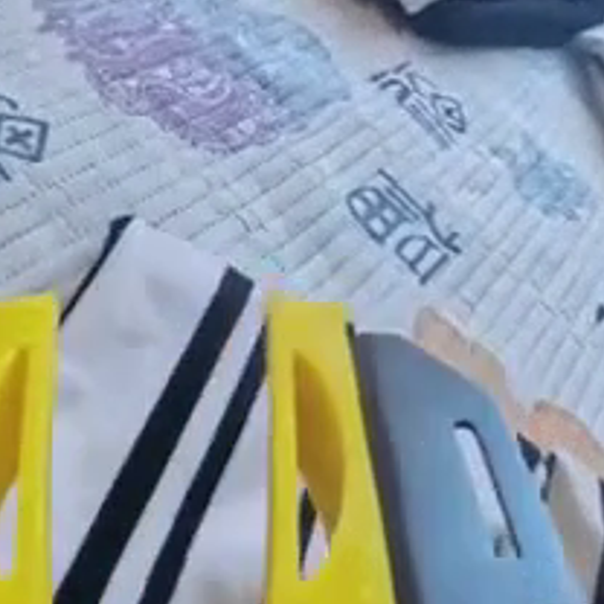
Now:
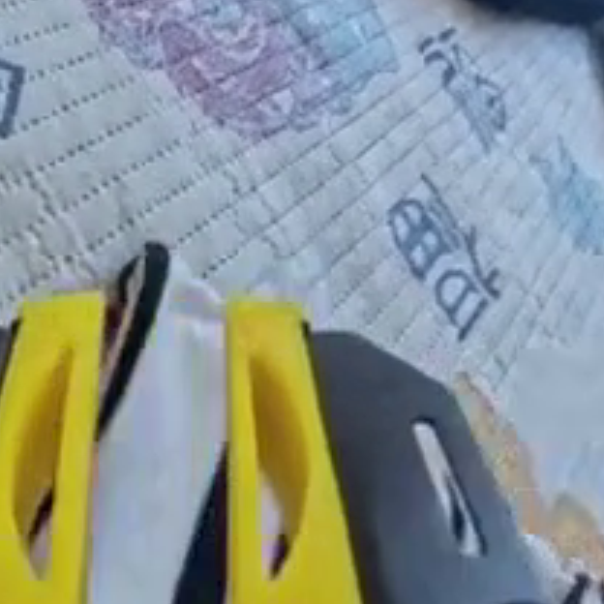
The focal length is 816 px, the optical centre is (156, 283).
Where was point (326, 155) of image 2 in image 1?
[286, 160]
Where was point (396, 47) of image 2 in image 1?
[349, 81]
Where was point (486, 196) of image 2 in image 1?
[444, 180]
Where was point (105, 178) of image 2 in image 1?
[109, 182]
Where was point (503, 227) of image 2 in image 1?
[464, 202]
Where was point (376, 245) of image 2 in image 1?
[335, 219]
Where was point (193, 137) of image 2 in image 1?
[173, 155]
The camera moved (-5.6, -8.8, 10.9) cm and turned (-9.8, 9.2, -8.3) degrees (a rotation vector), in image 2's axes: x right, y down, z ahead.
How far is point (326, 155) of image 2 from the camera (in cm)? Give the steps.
Match in image 1: (286, 160)
Lens distortion: small
Corrected for the turn = (286, 160) rotated by (9.8, -9.2, 8.3) degrees = (184, 27)
Shift in x = 184 - 326 = -142 px
Pixels from centre = 184 - 156 = 28 px
Depth = (focal length × move right - pixels from centre × move ahead) / shift = (816 × (-5.6) - 28 × 10.9) / (-142) = (-4569.6 - 305.2) / (-142) = -4874.8 / (-142) = 34.3 cm
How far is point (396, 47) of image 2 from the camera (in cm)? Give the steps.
Match in image 1: (349, 81)
Lens distortion: too large to triangulate
Estimated depth ≈ 41.9 cm
